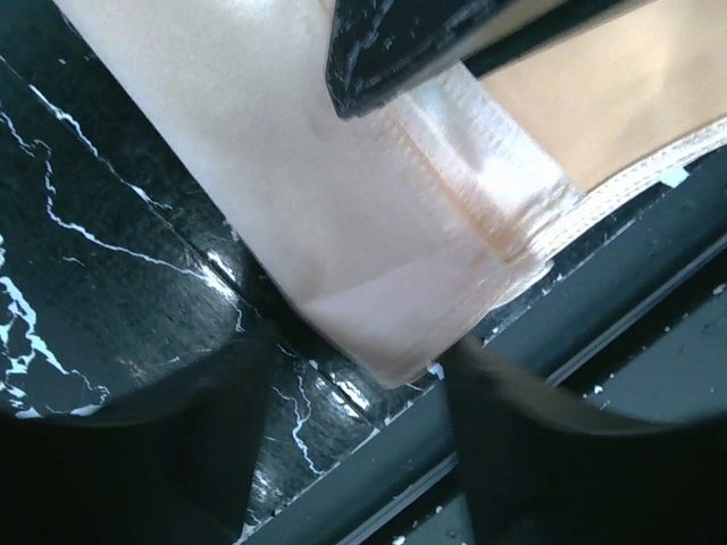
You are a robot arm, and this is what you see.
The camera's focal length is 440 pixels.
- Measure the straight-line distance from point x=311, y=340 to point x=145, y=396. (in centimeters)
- 7.6 centimeters
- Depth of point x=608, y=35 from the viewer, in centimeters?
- 13.5 centimeters
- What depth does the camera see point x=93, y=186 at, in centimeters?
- 13.6 centimeters
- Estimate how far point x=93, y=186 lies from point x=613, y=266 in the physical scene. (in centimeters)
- 18.5 centimeters
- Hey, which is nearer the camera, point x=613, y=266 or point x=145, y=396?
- Point x=145, y=396
